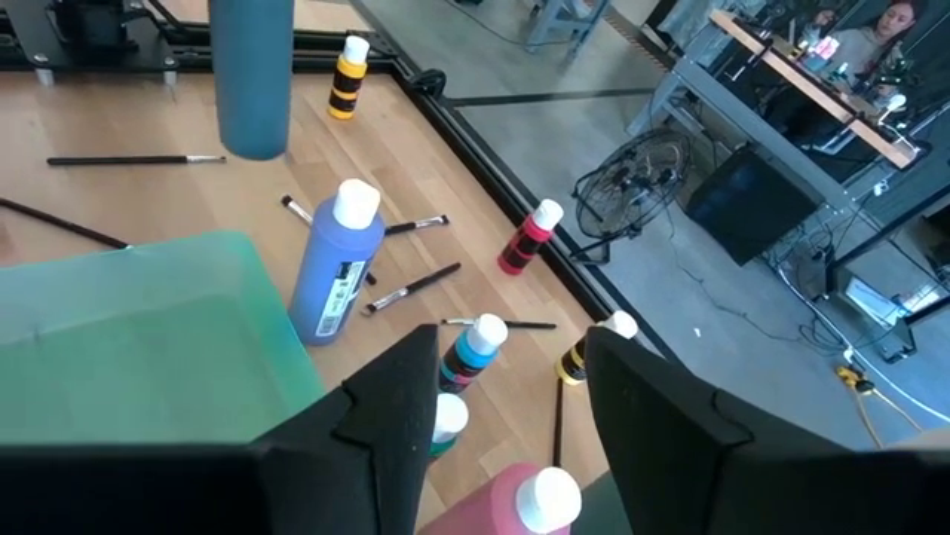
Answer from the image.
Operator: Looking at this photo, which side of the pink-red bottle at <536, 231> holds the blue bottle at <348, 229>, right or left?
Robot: left
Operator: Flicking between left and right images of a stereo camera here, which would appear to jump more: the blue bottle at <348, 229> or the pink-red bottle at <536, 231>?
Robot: the blue bottle
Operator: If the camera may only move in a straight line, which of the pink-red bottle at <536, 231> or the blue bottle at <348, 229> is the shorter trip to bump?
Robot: the blue bottle
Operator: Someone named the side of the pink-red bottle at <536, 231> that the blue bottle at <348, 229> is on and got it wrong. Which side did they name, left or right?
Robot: right
